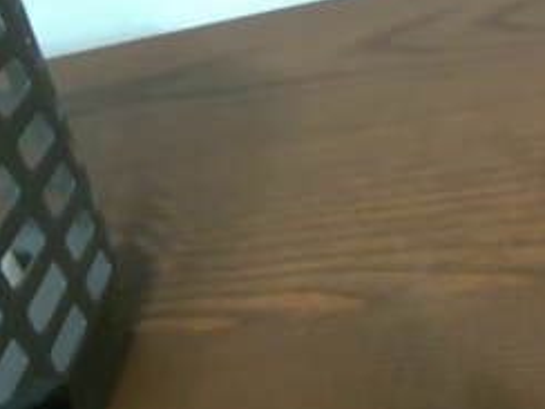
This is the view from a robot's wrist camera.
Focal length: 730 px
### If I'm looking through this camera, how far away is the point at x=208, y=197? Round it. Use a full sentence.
Looking through the camera, the point at x=208, y=197 is about 43 centimetres away.

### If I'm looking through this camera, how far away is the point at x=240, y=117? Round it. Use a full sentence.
Looking through the camera, the point at x=240, y=117 is about 50 centimetres away.

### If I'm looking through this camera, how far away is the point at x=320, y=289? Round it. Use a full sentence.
Looking through the camera, the point at x=320, y=289 is about 34 centimetres away.

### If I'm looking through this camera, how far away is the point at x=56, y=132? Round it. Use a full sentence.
Looking through the camera, the point at x=56, y=132 is about 29 centimetres away.

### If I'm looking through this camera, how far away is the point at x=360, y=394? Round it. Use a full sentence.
Looking through the camera, the point at x=360, y=394 is about 29 centimetres away.

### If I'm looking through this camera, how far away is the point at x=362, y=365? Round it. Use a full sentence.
Looking through the camera, the point at x=362, y=365 is about 30 centimetres away.

